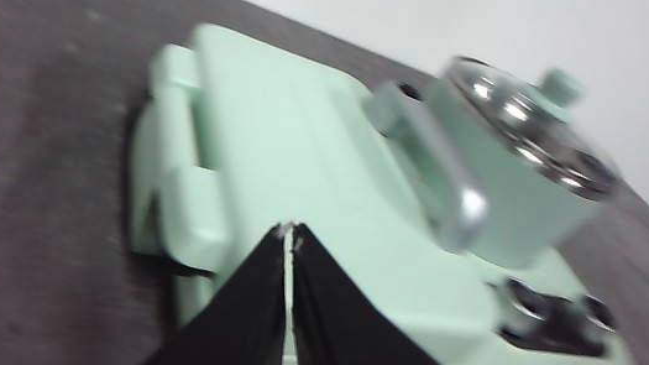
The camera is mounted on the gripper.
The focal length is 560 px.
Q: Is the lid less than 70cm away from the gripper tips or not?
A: yes
